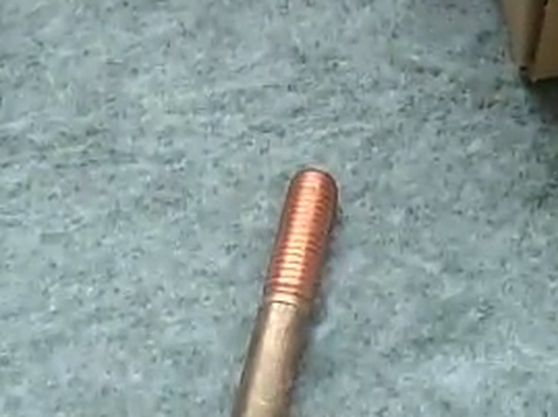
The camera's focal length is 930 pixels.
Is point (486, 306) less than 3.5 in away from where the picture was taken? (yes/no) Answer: No
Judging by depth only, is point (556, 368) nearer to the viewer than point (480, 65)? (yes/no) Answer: Yes
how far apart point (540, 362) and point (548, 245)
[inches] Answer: 0.9 in
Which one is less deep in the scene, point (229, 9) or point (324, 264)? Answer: Point (324, 264)
